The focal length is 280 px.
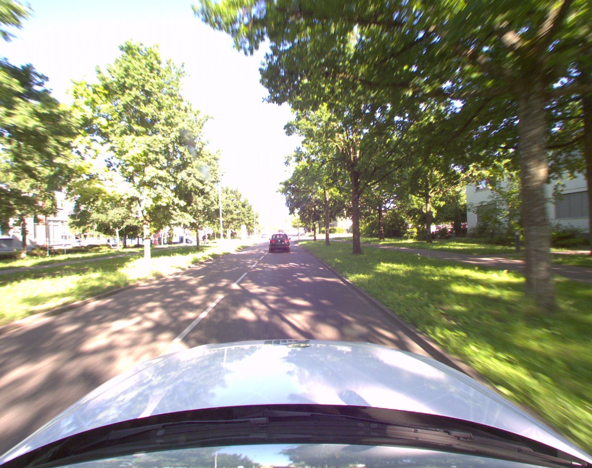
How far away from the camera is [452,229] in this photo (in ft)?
109

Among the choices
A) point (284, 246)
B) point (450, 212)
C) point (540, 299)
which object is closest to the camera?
point (540, 299)

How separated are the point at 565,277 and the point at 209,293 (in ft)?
29.9

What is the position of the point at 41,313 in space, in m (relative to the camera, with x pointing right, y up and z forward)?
(-5.40, -1.67, 5.73)

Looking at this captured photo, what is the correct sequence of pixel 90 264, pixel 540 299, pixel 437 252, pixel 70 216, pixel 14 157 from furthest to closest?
pixel 70 216
pixel 437 252
pixel 90 264
pixel 14 157
pixel 540 299

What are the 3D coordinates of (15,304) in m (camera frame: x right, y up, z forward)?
(-6.18, -1.54, 5.91)

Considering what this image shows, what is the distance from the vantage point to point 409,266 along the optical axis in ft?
37.7

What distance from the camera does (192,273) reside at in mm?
11797

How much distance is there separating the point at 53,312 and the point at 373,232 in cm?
4408

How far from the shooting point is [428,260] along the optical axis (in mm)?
11968

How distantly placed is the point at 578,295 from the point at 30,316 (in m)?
11.0

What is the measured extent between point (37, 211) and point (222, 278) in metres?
6.33

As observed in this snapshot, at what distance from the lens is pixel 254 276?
10.1 meters

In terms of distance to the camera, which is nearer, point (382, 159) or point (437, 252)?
point (382, 159)

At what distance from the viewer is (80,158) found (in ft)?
24.2

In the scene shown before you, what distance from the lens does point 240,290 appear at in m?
7.76

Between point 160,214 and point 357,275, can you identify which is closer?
point 357,275

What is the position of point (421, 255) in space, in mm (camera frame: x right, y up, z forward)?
(6397, -1105, 14732)

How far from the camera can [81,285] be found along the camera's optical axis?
8262mm

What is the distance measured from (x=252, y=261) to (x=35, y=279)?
30.9ft

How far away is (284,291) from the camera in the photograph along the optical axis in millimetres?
7381

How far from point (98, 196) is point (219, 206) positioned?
43.8ft

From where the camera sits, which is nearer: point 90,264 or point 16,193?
point 16,193
